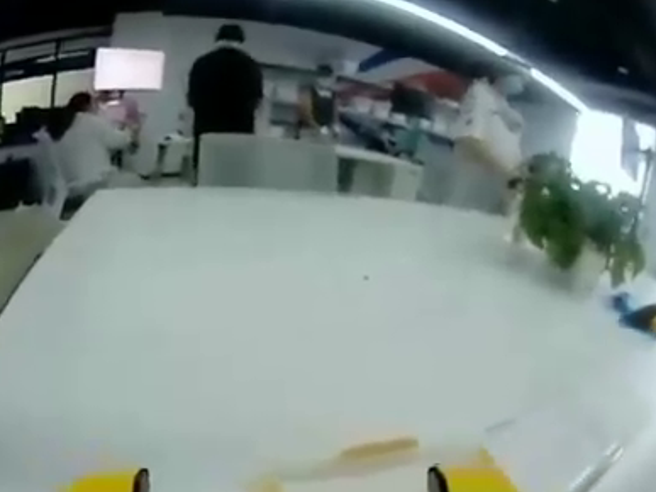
By my estimate, the potted plant at (572, 240) is 68 centimetres from the camera.
The distance from the camera to point (34, 267) comes out to 41 centimetres.
Between point (350, 173) and the potted plant at (572, 240), the distance is 310 centimetres.
The image puts the white table at (246, 302) at a depth of 42 centimetres.
Point (85, 134) has a depth from the camera of 175 centimetres.
In this image, the depth of point (350, 173) is roughly 369 centimetres.
From where the picture was taken, point (587, 350) is about 45 centimetres away.
The distance of point (473, 435) from the white table at (246, 302) is about 29 centimetres.
